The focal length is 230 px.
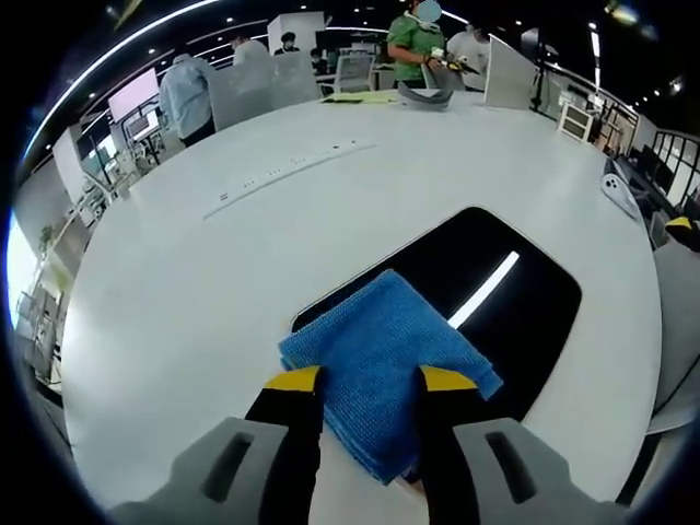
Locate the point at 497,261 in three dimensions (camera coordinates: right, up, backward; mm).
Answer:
(118, 5, -179)

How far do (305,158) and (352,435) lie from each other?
36.6cm

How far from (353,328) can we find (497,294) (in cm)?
11.6

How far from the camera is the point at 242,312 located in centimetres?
16.6

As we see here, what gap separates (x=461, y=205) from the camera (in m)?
0.24

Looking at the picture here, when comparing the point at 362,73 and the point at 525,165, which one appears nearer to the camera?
the point at 525,165

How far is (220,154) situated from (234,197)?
0.885 ft

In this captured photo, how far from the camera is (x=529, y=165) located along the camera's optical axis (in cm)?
32.8

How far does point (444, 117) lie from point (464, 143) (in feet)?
0.71

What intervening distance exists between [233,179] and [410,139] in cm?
31.9

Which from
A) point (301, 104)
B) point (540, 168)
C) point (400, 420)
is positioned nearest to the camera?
point (400, 420)

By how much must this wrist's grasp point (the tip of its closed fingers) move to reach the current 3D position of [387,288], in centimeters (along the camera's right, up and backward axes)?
(1.8, 3.8, -2.0)

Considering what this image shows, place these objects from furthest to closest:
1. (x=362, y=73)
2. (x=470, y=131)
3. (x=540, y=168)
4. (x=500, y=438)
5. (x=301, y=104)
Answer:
(x=362, y=73)
(x=301, y=104)
(x=470, y=131)
(x=540, y=168)
(x=500, y=438)

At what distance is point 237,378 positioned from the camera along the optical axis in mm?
131

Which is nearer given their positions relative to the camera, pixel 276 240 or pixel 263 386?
pixel 263 386

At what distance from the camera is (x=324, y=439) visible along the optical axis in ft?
0.35

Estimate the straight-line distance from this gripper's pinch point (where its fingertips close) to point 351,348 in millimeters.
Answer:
8

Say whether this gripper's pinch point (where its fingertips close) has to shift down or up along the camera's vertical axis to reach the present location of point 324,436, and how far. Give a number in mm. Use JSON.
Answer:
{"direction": "down", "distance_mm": 50}

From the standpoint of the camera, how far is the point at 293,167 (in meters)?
0.31

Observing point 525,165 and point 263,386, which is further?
point 525,165

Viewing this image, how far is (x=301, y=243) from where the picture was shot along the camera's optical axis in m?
0.21

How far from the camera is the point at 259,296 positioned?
0.571 feet

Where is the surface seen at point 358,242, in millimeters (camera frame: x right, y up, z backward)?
(-4, 23, -207)

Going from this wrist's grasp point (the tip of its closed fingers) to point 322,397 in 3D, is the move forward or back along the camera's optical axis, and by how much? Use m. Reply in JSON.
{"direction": "back", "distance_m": 0.023}

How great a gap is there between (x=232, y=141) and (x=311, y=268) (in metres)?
0.54

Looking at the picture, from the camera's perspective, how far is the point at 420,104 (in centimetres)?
54.2

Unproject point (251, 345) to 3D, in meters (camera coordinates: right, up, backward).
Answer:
(-0.081, -0.056, -0.148)
